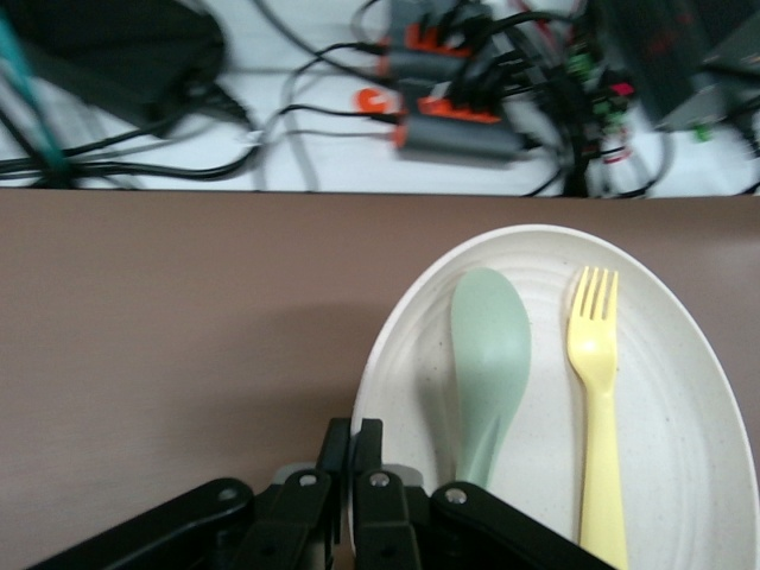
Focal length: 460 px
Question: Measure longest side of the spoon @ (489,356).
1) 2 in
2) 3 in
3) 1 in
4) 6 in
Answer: 2)

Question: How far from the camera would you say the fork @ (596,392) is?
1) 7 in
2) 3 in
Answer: 1)

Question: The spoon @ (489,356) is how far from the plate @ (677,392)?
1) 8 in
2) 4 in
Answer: 2)

